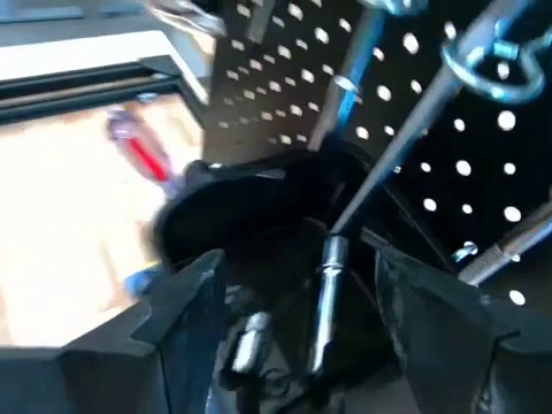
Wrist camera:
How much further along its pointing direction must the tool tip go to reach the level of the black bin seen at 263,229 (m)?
0.074 m

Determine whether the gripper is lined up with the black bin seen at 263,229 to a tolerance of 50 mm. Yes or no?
Yes

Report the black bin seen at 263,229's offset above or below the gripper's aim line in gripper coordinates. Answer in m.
Down by 0.021 m

